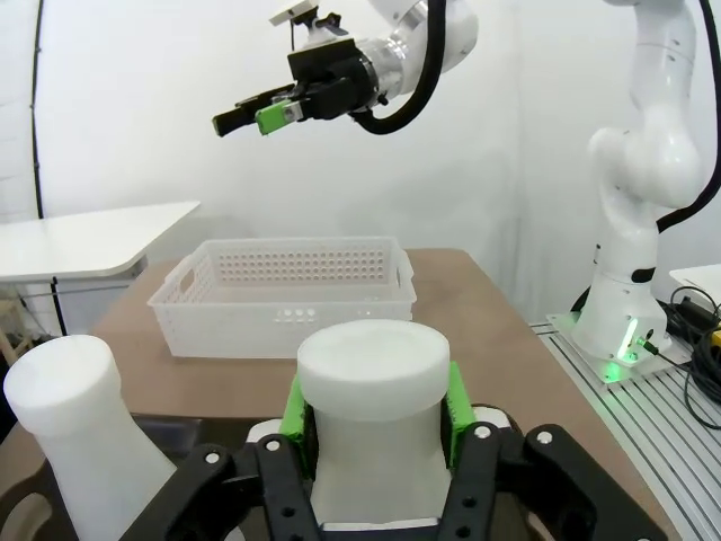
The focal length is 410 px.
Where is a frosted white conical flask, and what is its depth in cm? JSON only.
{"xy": [372, 377], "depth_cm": 10.8}
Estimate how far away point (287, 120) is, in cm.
35.3
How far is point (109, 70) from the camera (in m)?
1.193
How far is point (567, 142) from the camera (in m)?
1.272
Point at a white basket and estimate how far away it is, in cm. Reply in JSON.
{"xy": [261, 315], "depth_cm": 40.6}
